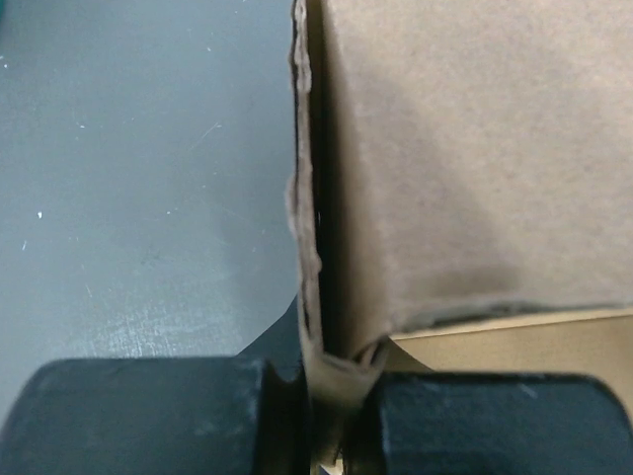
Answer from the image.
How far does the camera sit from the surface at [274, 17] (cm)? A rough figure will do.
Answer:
22 centimeters
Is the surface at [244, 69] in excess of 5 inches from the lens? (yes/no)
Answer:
yes
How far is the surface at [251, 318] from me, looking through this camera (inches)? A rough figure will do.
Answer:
8 inches
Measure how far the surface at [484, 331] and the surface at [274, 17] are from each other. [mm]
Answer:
203 millimeters
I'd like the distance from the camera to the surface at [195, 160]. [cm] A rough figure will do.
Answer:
21 centimeters
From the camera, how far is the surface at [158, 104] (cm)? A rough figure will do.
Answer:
22 centimeters
